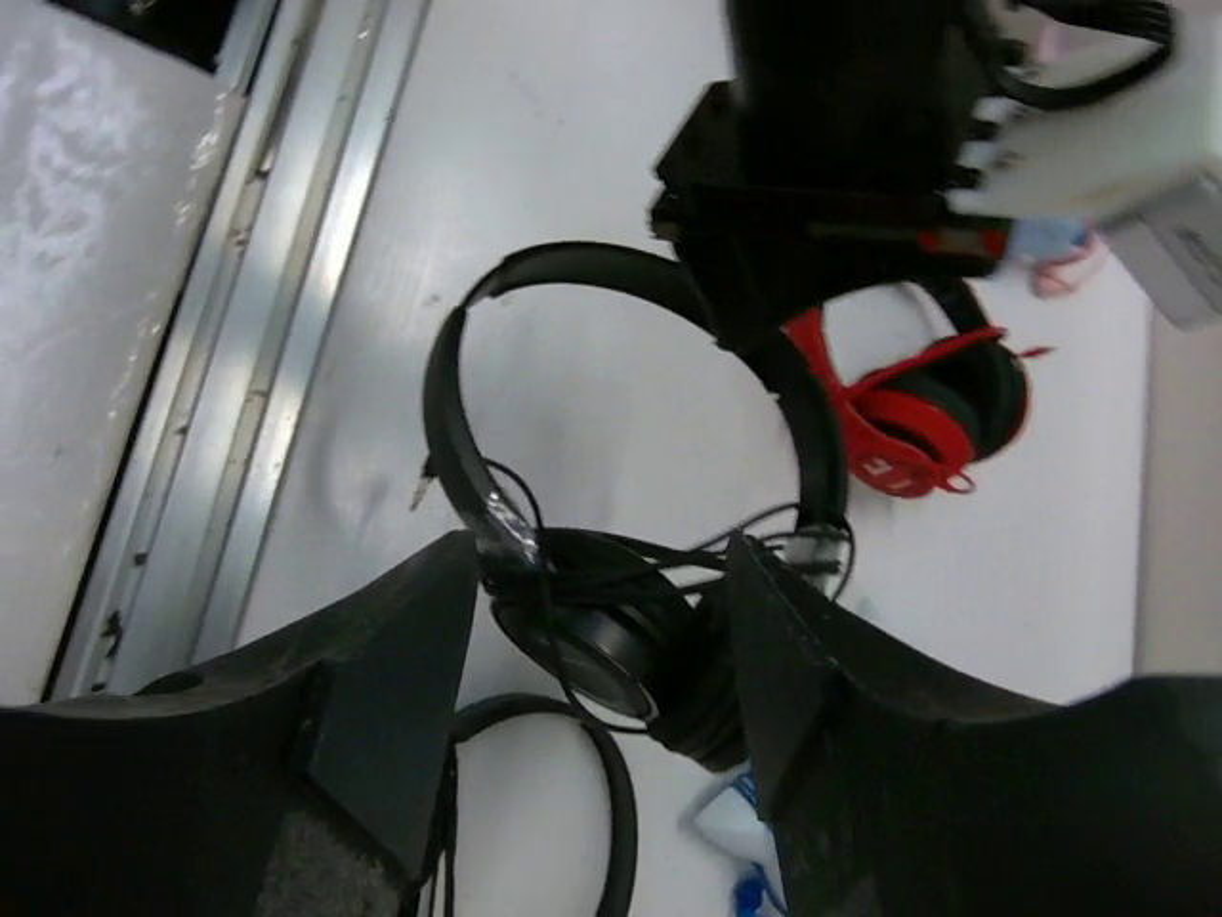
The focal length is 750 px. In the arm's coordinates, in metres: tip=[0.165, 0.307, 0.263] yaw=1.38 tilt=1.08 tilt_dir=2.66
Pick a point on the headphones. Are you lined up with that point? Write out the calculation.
Headphones: at (617, 631)
Going straight down, the gripper lands at: (376, 550)
Error right in the image: about 0.041 m
Error up in the image: about -0.024 m
Image right, in the arm's axes = (cos(yaw), sin(yaw)) = (cos(1.38), sin(1.38)) = (0.190, 0.982)
Image up, in the arm's axes = (-sin(yaw), cos(yaw)) = (-0.982, 0.190)
Move = error right * image right + error up * image up = 0.041 * (0.190, 0.982) + (-0.024) * (-0.982, 0.190) = (0.031, 0.036) m
New position = tip + move = (0.165, 0.307) + (0.031, 0.036) = (0.196, 0.343) m
Distance to move = sqrt(0.031^2 + 0.036^2) = 0.048 m
Lined up (within 0.02 m)? 0.048 >= 0.02, so no
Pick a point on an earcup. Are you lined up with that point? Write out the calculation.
Earcup: at (986, 377)
Going straight down, the gripper lands at: (376, 550)
Error right in the image: about 0.360 m
Error up in the image: about 0.114 m
Image right, in the arm's axes = (cos(yaw), sin(yaw)) = (cos(1.38), sin(1.38)) = (0.190, 0.982)
Image up, in the arm's axes = (-sin(yaw), cos(yaw)) = (-0.982, 0.190)
Move = error right * image right + error up * image up = 0.360 * (0.190, 0.982) + 0.114 * (-0.982, 0.190) = (-0.044, 0.375) m
New position = tip + move = (0.165, 0.307) + (-0.044, 0.375) = (0.121, 0.682) m
Distance to move = sqrt((-0.044)^2 + 0.375^2) = 0.378 m
Lined up (within 0.02 m)? 0.378 >= 0.02, so no
